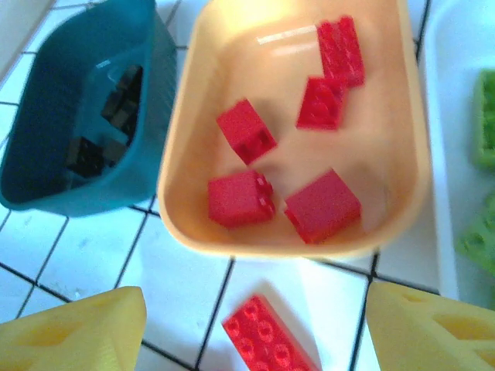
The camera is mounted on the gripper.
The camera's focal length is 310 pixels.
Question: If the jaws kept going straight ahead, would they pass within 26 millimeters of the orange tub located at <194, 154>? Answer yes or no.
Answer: no

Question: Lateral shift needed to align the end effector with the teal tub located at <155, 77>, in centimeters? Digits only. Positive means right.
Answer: -8.4

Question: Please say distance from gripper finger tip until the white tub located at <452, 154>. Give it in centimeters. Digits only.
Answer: 18.8

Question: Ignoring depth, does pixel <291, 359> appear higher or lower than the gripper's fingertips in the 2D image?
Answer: lower

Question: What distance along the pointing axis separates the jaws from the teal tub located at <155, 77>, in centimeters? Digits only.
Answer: 21.9

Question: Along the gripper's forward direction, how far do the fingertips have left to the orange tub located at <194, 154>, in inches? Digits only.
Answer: 6.5

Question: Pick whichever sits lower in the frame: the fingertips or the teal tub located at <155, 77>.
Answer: the fingertips

